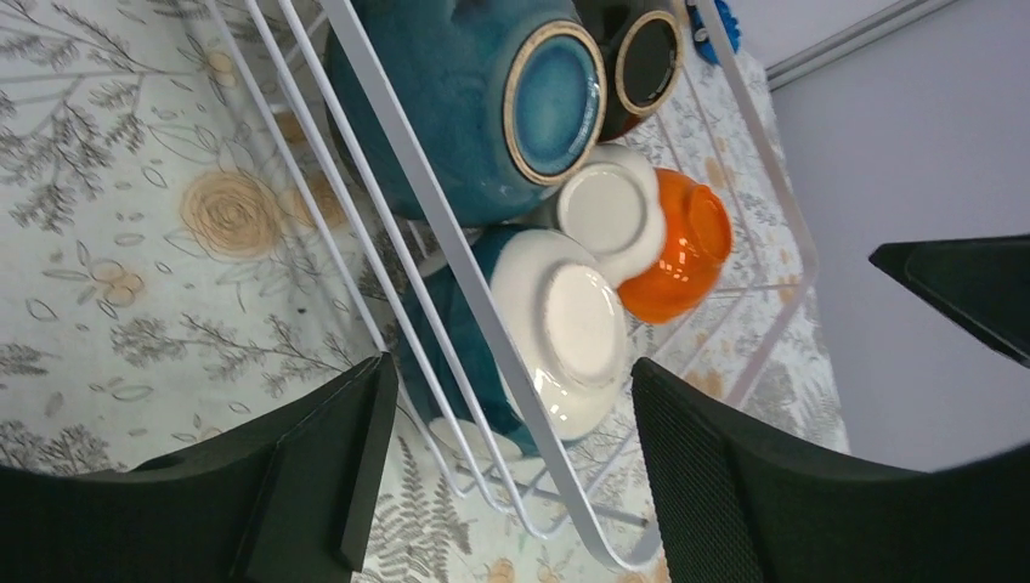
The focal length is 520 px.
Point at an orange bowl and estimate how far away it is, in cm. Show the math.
Location: (671, 288)
Edge pixels: (657, 324), (701, 185)
Size in pixels = √((701 - 657)² + (324 - 185)²) = 146 px
Real size ≈ 9.8 cm
Distance = focal length × real size / size in pixels = 520 × 9.8 / 146 = 34.9 cm
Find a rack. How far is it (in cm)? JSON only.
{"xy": [559, 480], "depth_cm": 16.7}
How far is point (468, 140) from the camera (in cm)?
18.5
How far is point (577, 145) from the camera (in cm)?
21.7
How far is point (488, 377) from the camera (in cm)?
20.2
